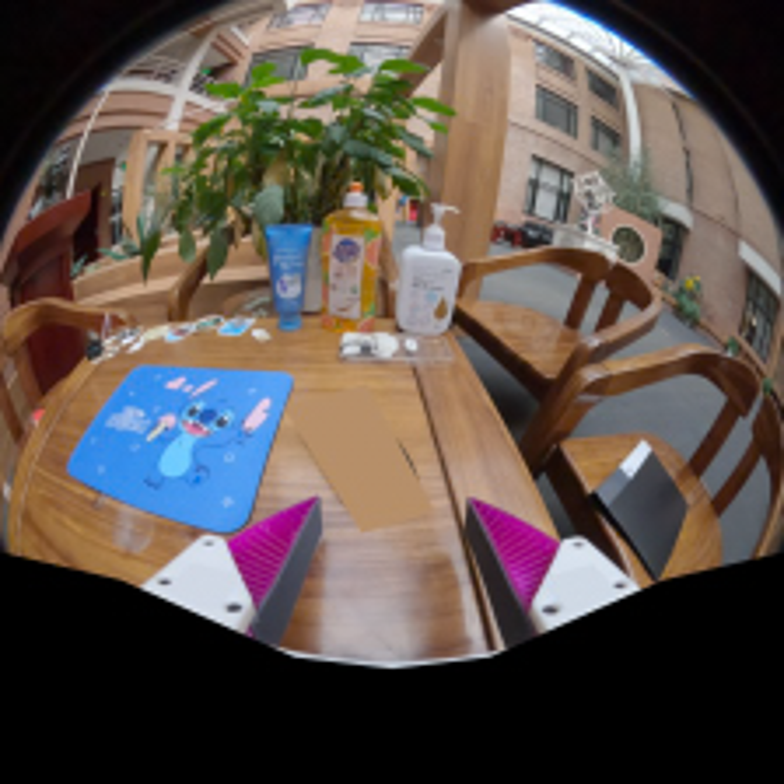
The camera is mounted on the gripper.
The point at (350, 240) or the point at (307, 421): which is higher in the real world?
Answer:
the point at (350, 240)
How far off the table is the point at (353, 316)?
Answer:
about 3.0 cm
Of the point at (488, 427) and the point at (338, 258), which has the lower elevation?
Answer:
the point at (488, 427)
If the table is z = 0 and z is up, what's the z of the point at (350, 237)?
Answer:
about 14.5 cm
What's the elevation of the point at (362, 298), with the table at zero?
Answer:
about 5.8 cm
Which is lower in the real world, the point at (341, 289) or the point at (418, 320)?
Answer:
the point at (418, 320)
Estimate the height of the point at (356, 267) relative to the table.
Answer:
about 10.3 cm
